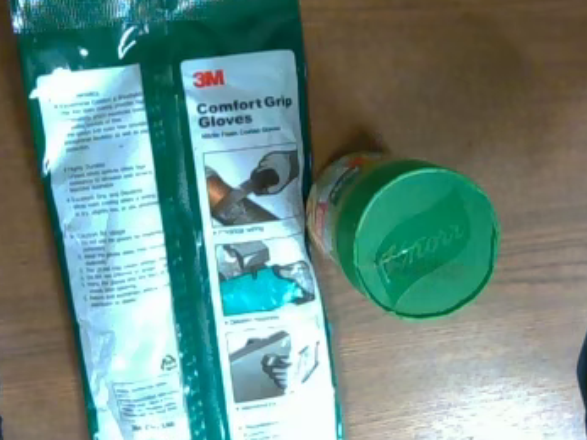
<question>Two claims: the packet located at <163, 51> is to the left of the green-lidded jar located at <403, 222>, or the packet located at <163, 51> is to the right of the green-lidded jar located at <403, 222>, from the camera's view. Which direction appears in the true claim: left or right?</question>
<answer>left</answer>
<question>On a centred gripper, which side is a bumper pad against the packet located at <163, 51> least needed, right or left?</question>
<answer>right</answer>
<question>A caption banner slides in from one edge of the photo. From which edge, bottom or top, must it come to cover the green-lidded jar located at <403, 222> before the packet located at <163, 51>?</question>
<answer>bottom</answer>
